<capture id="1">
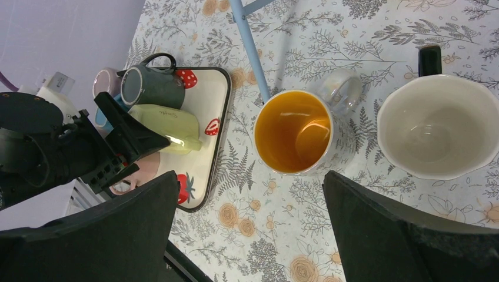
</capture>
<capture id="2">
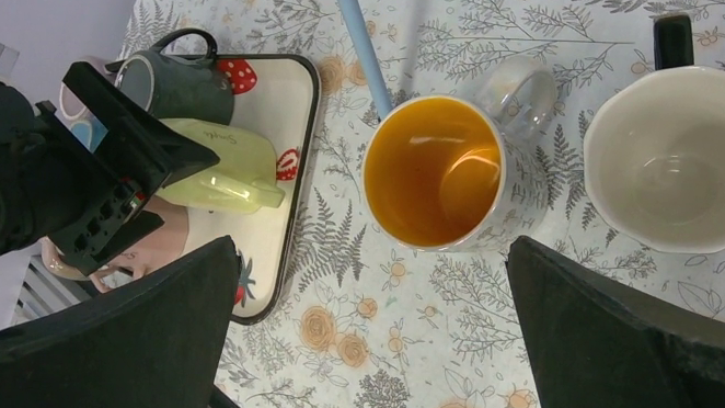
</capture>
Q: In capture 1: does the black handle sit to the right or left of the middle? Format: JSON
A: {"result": "right"}
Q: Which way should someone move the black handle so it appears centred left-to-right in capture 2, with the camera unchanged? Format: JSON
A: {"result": "left"}
